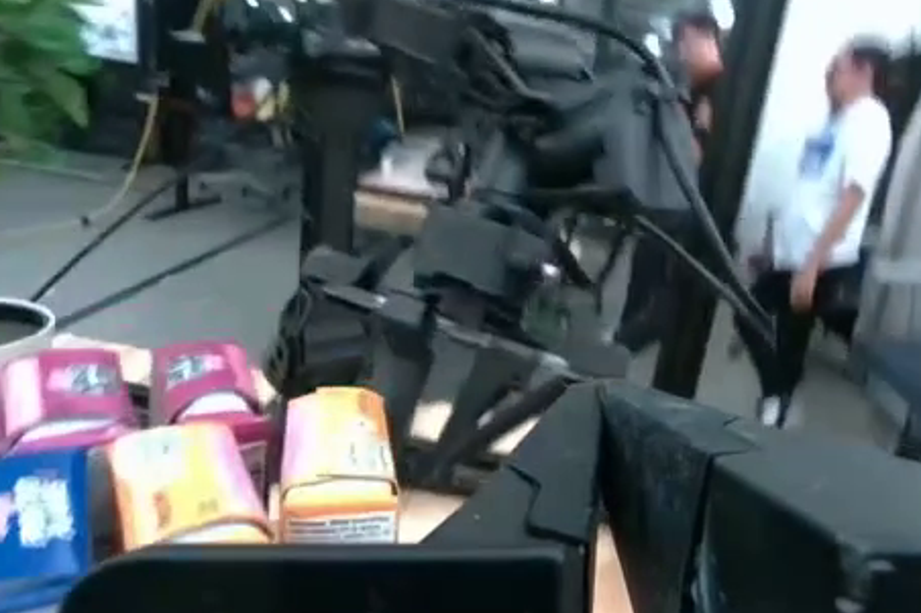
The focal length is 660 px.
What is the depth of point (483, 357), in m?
0.357
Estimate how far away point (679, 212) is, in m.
0.354
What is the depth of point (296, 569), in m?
0.035
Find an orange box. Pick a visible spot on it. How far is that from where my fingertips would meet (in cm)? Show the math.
Where the fingertips would meet: pixel (594, 413), depth ≈ 11.0 cm
Orange box: pixel (339, 504), depth ≈ 22.0 cm
Forward = object depth - fingertip depth = 22.0 - 11.0 = 11.0 cm
Right of the fingertips ≈ -7.5 cm
Down from the fingertips ≈ 5.0 cm
Distance = √(forward² + right² + down²) = √(11.0² + (-7.5)² + 5.0²) = 14.2 cm
